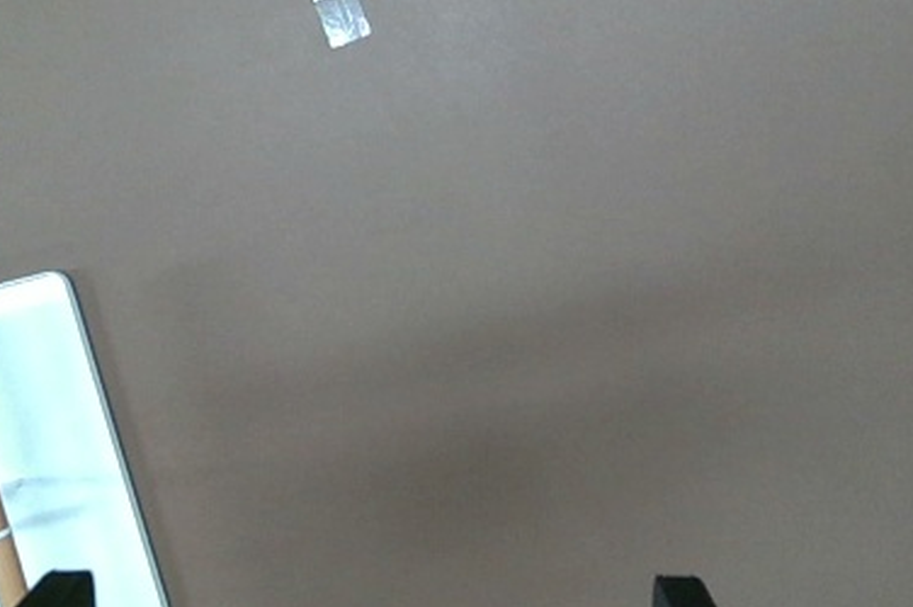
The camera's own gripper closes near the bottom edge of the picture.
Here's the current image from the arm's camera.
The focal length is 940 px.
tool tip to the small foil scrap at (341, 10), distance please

approximately 0.420 metres

